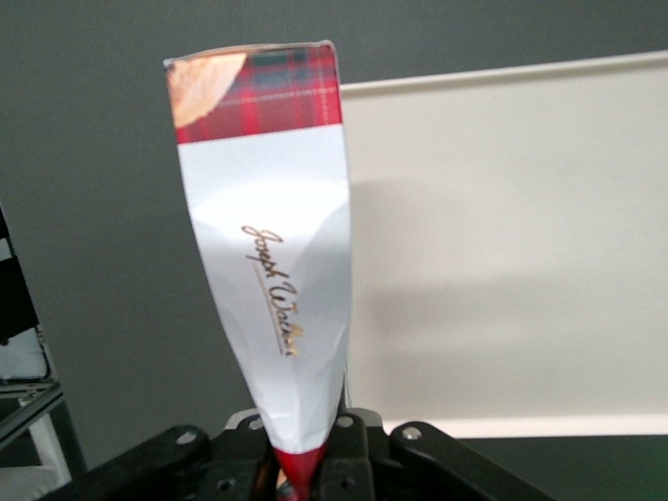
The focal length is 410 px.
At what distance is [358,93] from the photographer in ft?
0.882

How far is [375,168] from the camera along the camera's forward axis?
27.7cm

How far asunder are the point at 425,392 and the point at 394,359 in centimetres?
3.8

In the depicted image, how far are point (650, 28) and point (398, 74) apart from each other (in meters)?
0.155

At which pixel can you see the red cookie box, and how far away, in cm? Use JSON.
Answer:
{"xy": [273, 240], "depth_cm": 9.3}

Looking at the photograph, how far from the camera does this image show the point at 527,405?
0.316 m

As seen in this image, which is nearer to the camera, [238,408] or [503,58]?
[503,58]

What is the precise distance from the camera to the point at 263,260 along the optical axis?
0.093m

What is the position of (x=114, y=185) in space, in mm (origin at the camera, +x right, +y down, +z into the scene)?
(-166, -53, 301)

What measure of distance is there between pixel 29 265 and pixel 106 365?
0.333 feet

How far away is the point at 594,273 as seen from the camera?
28.1cm

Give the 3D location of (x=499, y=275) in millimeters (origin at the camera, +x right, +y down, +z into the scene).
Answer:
(115, 13, 286)

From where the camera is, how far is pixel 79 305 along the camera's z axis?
1.071ft

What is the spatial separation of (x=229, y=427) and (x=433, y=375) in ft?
0.725

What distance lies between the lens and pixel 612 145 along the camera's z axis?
261mm

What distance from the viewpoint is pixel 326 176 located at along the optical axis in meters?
0.093

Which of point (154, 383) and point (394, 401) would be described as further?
point (154, 383)

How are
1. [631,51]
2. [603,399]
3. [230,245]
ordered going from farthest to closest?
[603,399] > [631,51] > [230,245]
